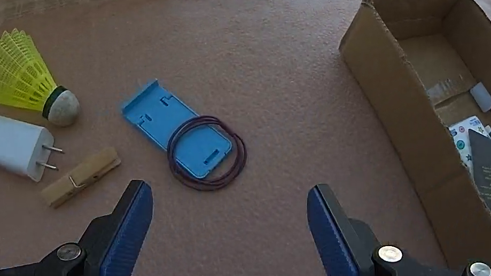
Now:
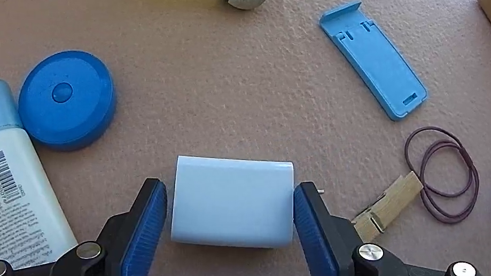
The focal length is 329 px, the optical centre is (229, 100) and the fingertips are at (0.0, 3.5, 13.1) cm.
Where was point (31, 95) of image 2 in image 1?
out of view
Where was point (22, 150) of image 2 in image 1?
out of view
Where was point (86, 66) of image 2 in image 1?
out of view
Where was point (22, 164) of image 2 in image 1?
out of view
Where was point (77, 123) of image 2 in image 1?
out of view
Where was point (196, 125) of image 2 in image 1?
[28, 219]
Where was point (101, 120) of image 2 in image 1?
out of view
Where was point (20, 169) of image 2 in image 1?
out of view
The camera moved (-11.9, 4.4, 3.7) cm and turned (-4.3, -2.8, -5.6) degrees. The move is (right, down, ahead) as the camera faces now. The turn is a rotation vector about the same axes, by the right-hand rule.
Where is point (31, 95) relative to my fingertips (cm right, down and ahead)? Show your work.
Match in image 1: out of view, so can't triangulate
Estimated depth: about 13.7 cm
Right of the camera: about -9.5 cm
Down from the camera: about -0.2 cm
From the fingertips = (right, down, depth) - fingertips = (-9.5, -0.2, 13.7) - (0.0, 3.5, 13.1) = (-9.5, -3.7, 0.6) cm
Between the fingers? no
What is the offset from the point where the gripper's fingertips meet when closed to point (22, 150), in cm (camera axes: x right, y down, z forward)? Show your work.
Match in image 1: out of view, so can't triangulate
Estimated depth: about 11.7 cm
Right of the camera: about -8.7 cm
Down from the camera: about 2.1 cm
From the fingertips = (right, down, depth) - fingertips = (-8.7, 2.1, 11.7) - (0.0, 3.5, 13.1) = (-8.7, -1.4, -1.4) cm
Between the fingers? no
